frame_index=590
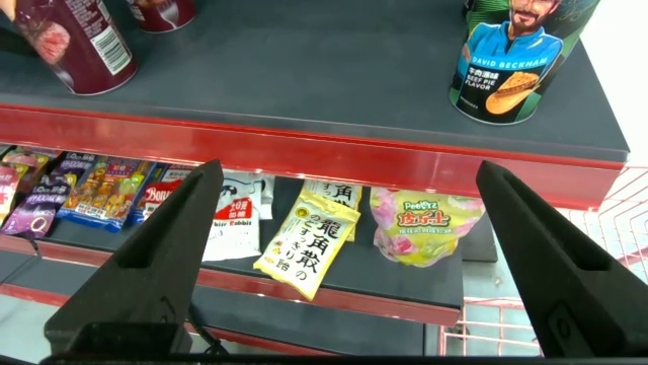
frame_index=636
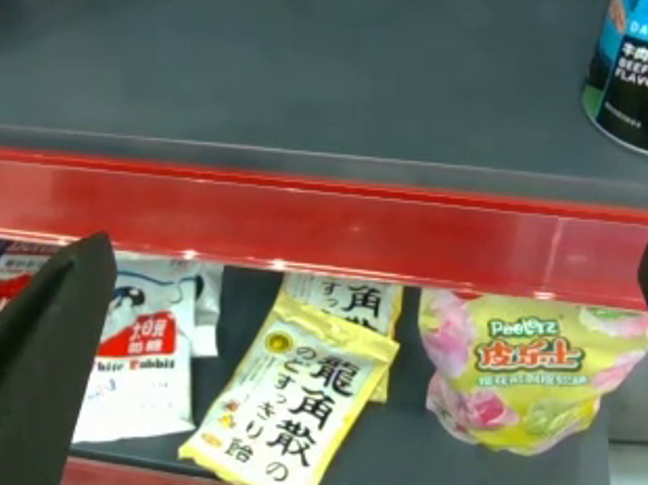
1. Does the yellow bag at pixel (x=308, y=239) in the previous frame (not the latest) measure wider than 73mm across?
Yep
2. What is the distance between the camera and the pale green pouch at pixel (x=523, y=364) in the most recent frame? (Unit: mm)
544mm
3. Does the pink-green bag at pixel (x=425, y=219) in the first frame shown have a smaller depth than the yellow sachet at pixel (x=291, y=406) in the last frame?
Yep
